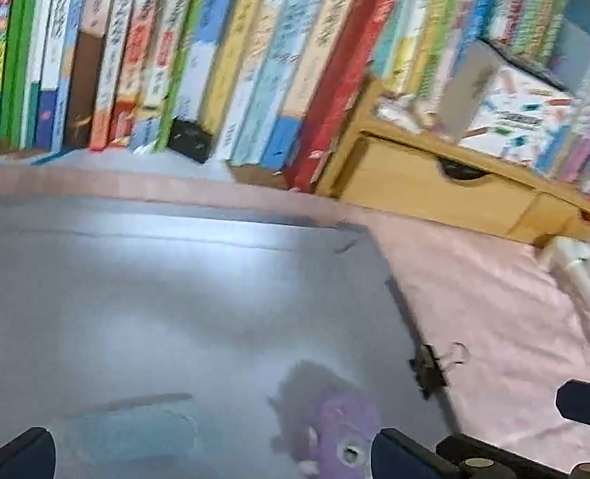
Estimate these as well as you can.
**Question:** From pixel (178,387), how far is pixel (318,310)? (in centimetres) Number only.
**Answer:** 12.5

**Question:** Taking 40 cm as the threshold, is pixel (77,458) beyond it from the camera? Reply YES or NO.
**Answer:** NO

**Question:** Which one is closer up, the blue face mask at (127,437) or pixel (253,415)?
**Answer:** blue face mask at (127,437)

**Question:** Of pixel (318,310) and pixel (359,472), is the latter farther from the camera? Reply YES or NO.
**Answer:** NO

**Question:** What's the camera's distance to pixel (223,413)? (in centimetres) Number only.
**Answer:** 28.0

